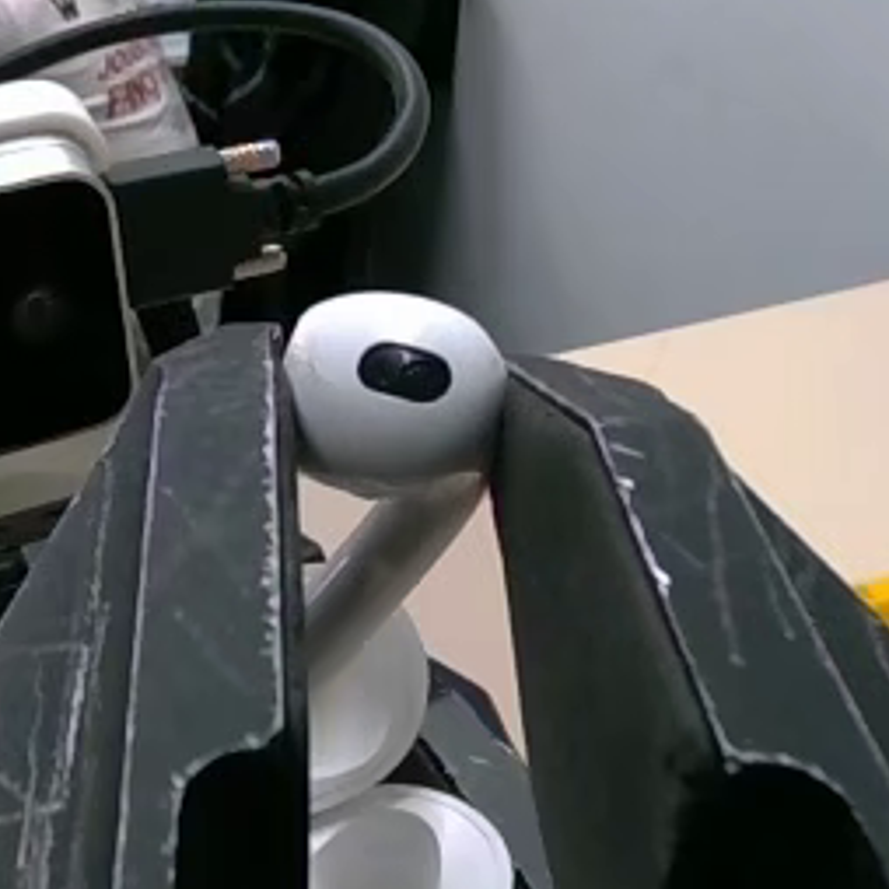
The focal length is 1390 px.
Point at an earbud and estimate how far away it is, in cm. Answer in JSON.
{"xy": [397, 376], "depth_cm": 9.7}
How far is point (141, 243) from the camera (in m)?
0.199
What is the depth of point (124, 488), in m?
0.073
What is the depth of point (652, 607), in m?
0.067
